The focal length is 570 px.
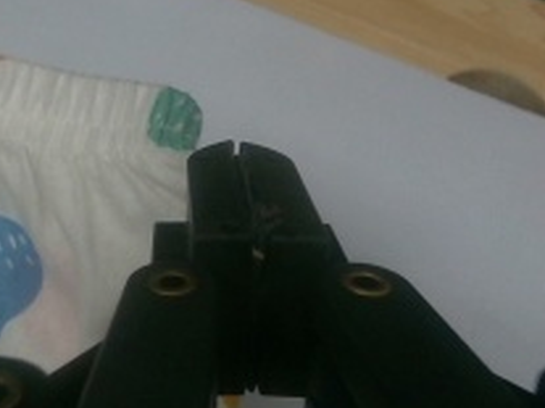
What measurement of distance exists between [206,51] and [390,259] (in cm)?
11.0

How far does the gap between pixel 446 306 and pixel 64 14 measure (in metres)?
0.187

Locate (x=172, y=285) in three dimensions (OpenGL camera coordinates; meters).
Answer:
(-0.013, -0.010, -0.072)

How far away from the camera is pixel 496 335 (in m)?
0.191

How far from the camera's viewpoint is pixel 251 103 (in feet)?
0.734

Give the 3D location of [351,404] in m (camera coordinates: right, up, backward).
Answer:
(0.008, -0.021, -0.065)

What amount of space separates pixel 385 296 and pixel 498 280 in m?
0.141

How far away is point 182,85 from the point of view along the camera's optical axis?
0.223 m

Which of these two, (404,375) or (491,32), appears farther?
(491,32)

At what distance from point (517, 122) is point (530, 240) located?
5.2 centimetres

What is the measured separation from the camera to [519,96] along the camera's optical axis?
27.7cm

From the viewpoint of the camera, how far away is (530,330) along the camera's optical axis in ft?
0.636

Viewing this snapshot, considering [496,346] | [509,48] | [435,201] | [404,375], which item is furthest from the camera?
[509,48]

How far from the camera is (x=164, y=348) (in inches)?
2.39

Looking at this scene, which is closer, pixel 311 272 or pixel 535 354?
pixel 311 272

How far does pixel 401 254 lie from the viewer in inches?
7.89

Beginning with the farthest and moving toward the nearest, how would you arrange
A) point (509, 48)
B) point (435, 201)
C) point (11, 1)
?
point (509, 48) → point (11, 1) → point (435, 201)

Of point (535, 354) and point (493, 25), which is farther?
point (493, 25)

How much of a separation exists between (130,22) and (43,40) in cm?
3.8

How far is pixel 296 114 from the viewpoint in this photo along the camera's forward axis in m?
0.224

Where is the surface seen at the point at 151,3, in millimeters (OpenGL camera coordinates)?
(-54, 89, -244)

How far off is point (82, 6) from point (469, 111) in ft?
0.546

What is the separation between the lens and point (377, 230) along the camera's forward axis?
204mm
